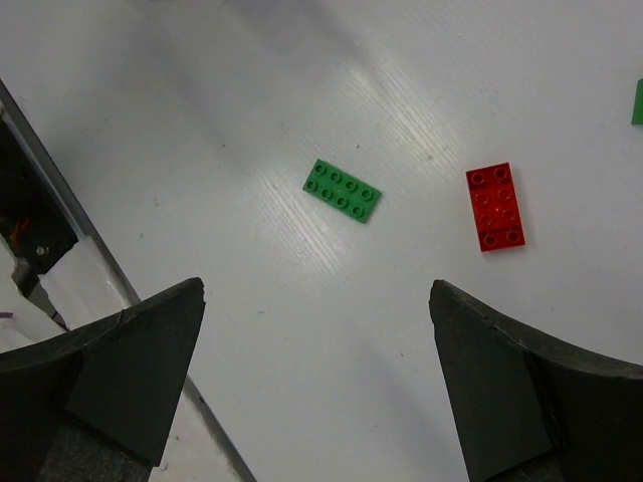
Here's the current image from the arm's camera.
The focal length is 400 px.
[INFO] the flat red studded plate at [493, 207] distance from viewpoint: 0.297 meters
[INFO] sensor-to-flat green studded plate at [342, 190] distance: 0.345 meters
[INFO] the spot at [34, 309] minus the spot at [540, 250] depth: 0.169 meters
